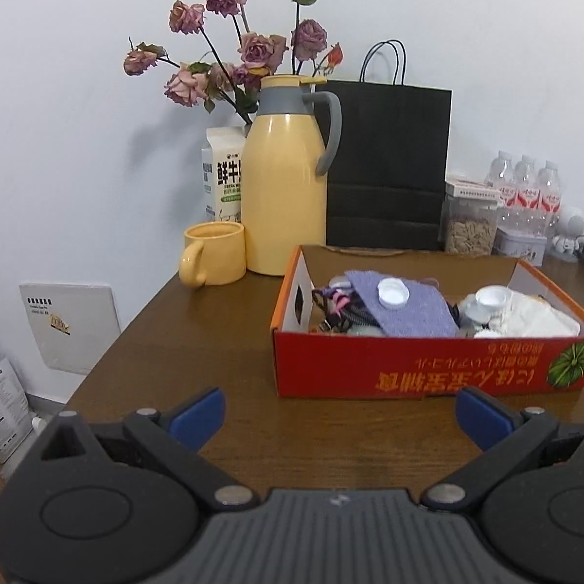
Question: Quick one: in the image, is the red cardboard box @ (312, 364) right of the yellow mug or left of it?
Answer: Right.

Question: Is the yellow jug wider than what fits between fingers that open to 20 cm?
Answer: Nope.

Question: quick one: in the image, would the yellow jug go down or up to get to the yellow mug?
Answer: Down.

